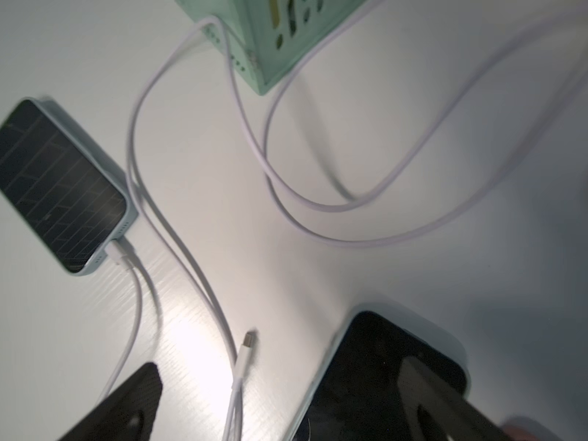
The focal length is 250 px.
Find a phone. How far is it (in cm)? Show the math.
Position in the image: (68, 196)
Endpoints: (23, 218), (91, 152)
Apparent size = sqrt((91 - 23)^2 + (218 - 152)^2) = 95 px
Physical size ≈ 7.5 cm
Distance = focal length * physical size / apparent size = 250 * 7.5 / 95 = 19.7 cm
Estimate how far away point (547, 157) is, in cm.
16.1
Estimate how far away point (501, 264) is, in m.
0.156
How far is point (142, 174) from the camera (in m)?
0.202
